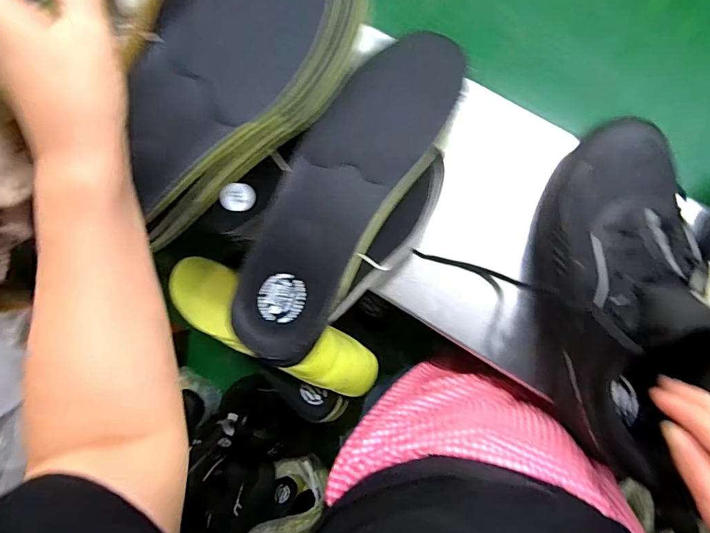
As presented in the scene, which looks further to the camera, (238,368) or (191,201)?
(238,368)

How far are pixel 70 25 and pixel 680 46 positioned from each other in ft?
1.72

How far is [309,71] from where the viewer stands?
35.2cm

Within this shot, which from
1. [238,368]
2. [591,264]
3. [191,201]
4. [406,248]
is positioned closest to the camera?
[591,264]

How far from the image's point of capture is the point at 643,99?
0.43 m

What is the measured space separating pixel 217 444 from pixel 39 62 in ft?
3.38

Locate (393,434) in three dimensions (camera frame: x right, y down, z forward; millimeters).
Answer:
(35, 154, 390)

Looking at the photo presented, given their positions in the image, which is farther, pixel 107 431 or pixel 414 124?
pixel 414 124

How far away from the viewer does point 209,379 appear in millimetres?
1269

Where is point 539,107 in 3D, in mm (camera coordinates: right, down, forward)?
(205, -176, 467)

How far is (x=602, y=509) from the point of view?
314 millimetres

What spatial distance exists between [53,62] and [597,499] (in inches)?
17.40

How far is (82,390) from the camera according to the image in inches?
9.74

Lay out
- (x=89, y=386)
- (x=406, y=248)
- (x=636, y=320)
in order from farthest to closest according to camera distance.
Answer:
1. (x=406, y=248)
2. (x=636, y=320)
3. (x=89, y=386)

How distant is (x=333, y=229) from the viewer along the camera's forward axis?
13.97 inches

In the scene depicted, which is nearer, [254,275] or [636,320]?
[636,320]

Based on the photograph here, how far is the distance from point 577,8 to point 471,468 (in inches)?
18.87

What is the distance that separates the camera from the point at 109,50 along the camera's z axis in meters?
0.22

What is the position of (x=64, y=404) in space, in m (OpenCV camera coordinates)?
(-0.160, 0.076, 0.244)

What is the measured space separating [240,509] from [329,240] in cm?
99.2

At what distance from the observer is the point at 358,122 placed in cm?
37.5

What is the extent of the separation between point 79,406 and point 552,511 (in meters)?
0.29

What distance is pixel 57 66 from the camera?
0.21 m
